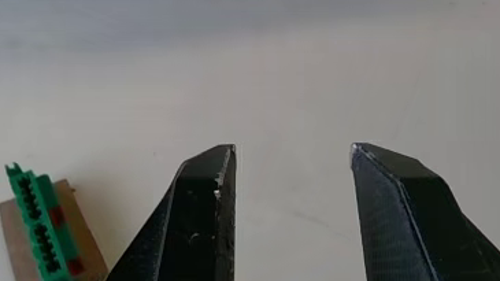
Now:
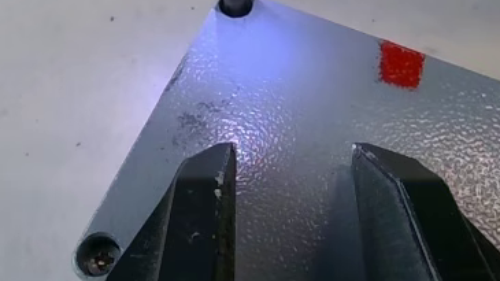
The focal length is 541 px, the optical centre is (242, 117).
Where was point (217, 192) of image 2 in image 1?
on the gripper
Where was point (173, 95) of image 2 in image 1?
out of view
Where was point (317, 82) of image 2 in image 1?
out of view
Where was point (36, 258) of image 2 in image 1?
out of view
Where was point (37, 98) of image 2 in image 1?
out of view
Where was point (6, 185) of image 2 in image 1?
out of view
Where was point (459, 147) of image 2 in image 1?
out of view
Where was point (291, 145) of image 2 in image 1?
out of view
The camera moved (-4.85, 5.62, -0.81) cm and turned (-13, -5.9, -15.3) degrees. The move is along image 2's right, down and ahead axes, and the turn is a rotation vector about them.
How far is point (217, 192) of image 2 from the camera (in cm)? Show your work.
Match in image 1: it moves with the camera, so can't triangulate
Depth by eye ≈ 7.7 cm
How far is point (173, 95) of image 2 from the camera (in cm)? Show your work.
Match in image 1: out of view, so can't triangulate
Depth by eye ≈ 11.5 cm
